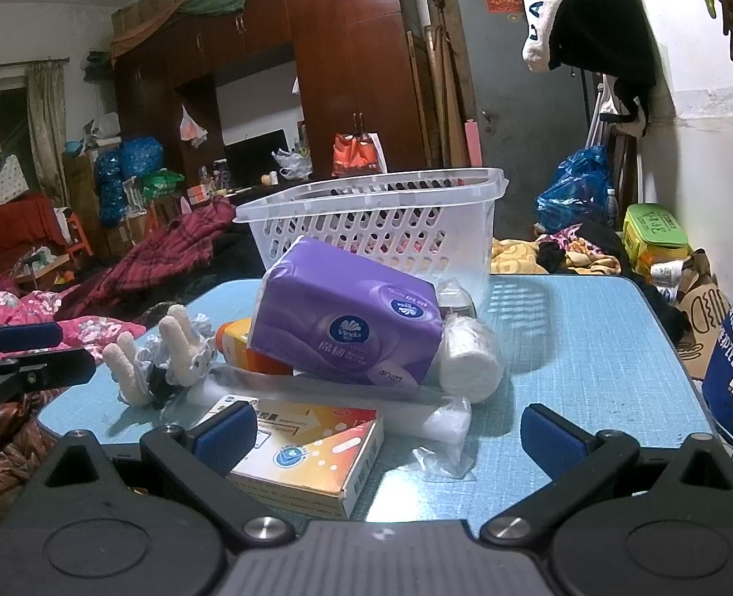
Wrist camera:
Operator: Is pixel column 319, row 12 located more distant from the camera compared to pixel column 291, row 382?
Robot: yes
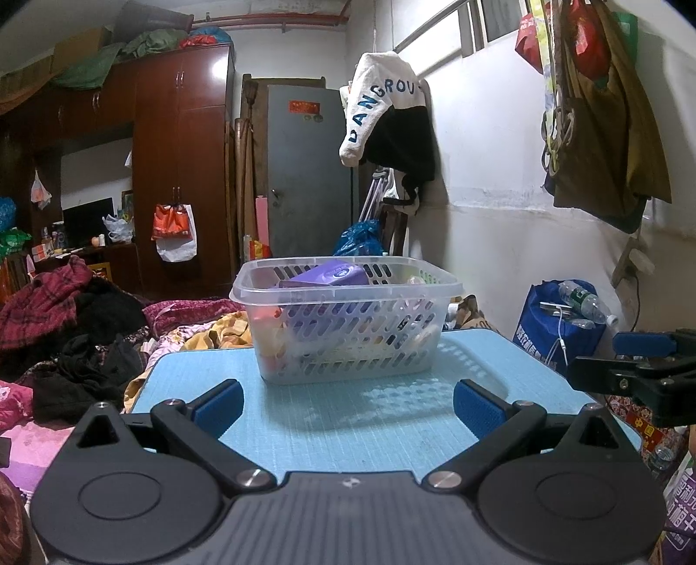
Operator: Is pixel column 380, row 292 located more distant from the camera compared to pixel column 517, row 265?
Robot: no
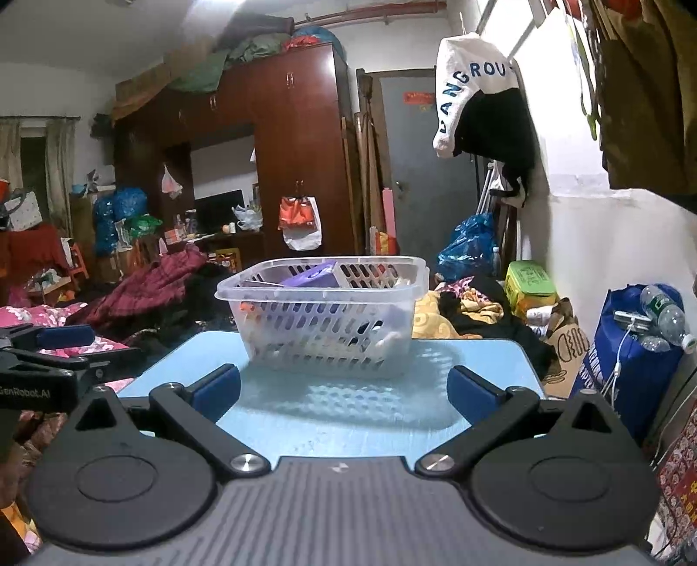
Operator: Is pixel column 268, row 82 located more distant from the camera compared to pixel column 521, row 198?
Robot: yes
